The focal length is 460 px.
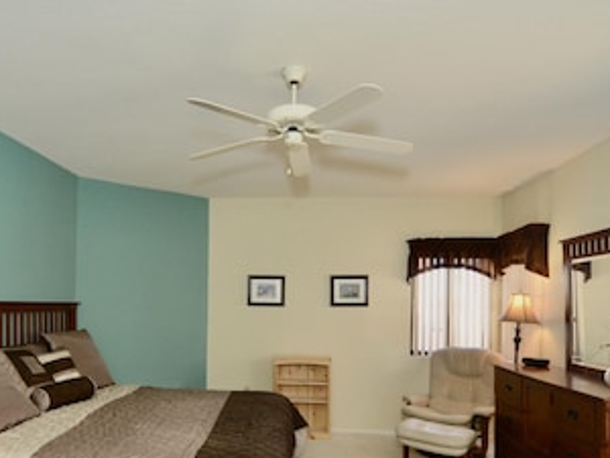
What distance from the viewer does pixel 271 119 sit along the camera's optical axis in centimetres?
241

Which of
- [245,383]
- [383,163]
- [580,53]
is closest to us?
[580,53]

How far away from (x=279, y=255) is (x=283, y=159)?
143 cm

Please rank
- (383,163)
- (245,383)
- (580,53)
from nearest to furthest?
(580,53) < (383,163) < (245,383)

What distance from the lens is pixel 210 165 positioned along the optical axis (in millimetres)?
4042

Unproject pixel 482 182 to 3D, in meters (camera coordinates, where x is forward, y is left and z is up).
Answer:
(4.61, -1.62, 0.37)

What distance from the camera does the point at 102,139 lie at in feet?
11.3

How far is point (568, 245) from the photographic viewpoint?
3.84 meters

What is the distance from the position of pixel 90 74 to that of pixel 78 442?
75.5 inches

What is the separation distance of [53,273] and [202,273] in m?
1.53

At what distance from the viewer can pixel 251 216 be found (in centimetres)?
513

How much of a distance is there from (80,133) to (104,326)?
1.95m

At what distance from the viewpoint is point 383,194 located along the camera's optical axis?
197 inches

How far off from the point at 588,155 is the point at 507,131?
85 cm

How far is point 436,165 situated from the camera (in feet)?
13.3

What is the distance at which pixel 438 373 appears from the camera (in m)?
4.39

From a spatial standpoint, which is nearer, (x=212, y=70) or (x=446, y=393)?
(x=212, y=70)

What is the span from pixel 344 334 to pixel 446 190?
70.7 inches

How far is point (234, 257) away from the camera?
5060 mm

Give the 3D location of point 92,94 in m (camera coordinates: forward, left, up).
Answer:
(2.73, 1.25, 0.75)

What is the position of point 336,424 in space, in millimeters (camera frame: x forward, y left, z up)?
(4765, -322, -2140)

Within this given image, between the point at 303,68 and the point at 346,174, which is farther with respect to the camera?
the point at 346,174
